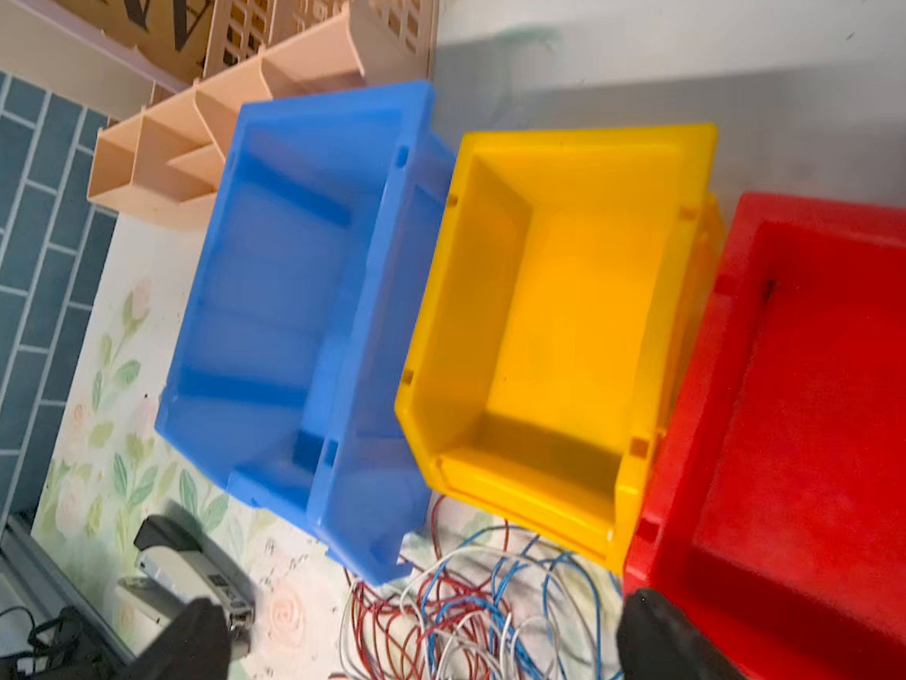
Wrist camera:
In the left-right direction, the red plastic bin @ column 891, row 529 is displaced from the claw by 19.5 cm to the right.
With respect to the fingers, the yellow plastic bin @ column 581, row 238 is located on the right.
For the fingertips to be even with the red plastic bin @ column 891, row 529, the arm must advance 9.4 cm.
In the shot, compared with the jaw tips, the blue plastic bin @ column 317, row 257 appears higher.
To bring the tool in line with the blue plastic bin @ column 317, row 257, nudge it left.
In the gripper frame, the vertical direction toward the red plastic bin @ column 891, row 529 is down.
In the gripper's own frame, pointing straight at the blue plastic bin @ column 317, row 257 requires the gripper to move down.
